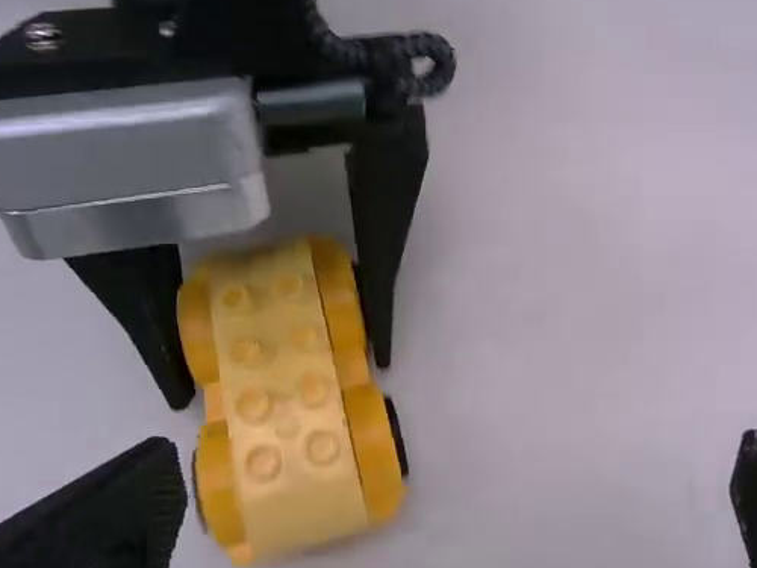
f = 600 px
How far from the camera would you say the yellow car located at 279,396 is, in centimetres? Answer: Around 16.4 cm.
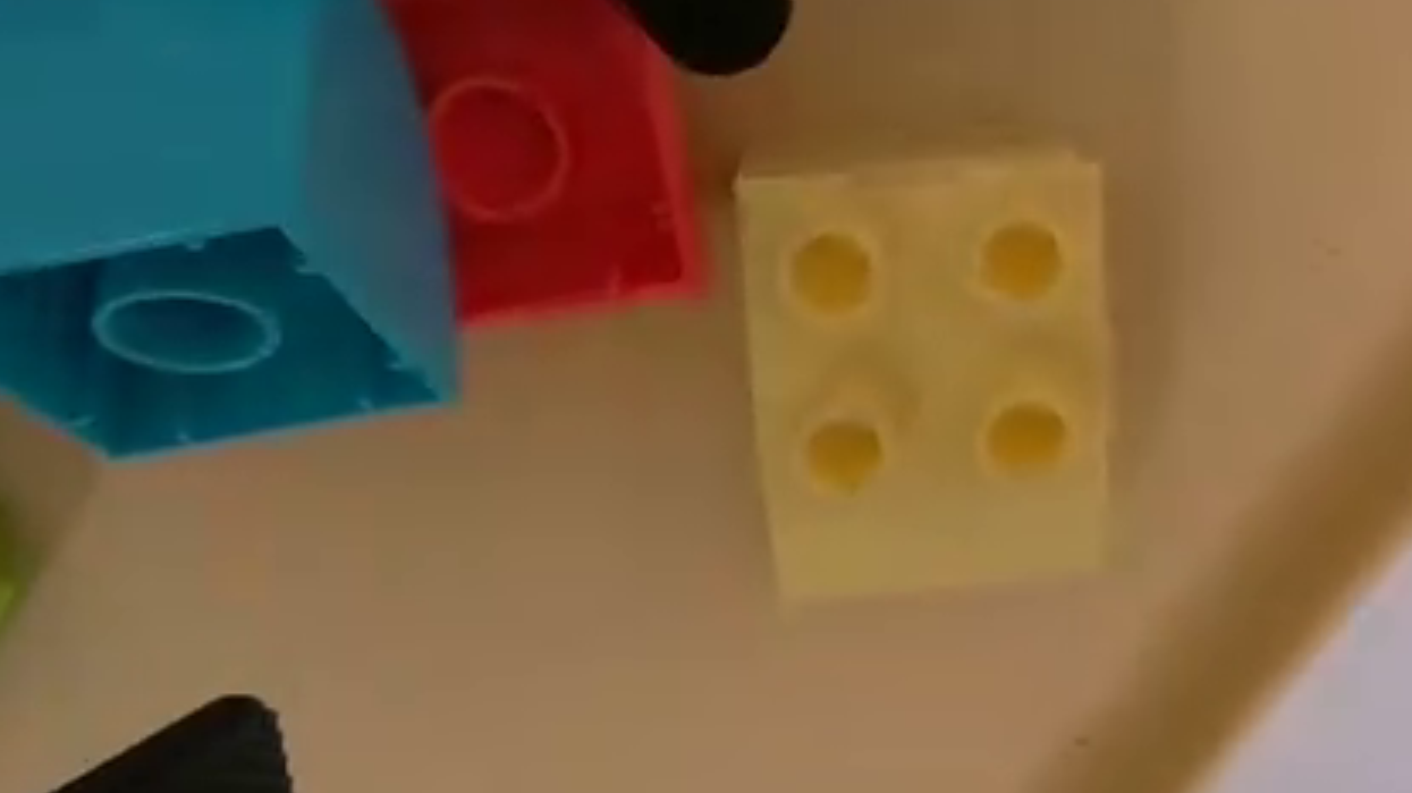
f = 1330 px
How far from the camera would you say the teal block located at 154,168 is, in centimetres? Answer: Around 9.5 cm.
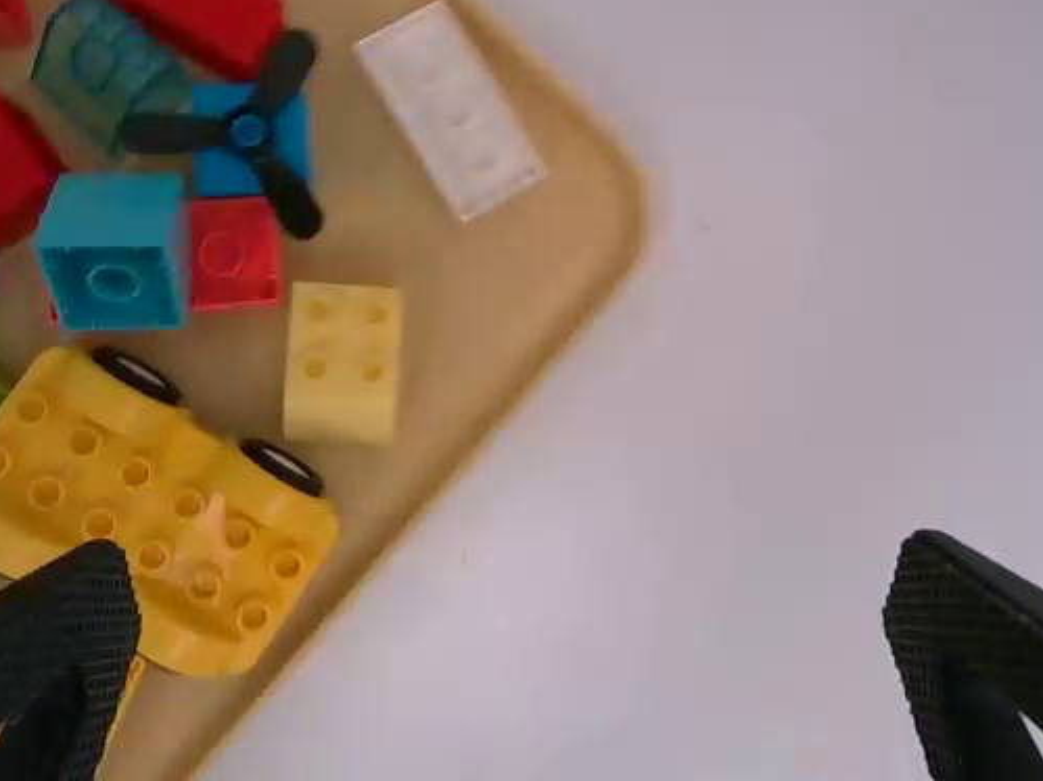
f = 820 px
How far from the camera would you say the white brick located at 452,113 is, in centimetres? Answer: Around 25.3 cm.
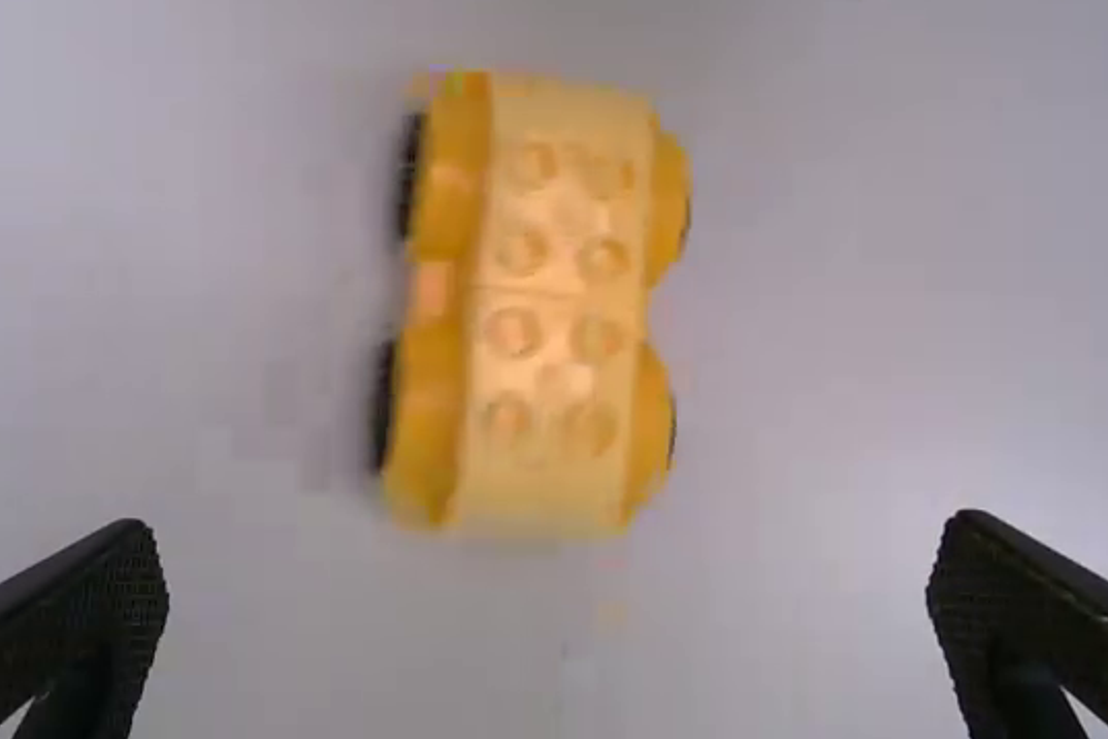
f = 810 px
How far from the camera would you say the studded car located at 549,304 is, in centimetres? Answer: Around 14.6 cm.
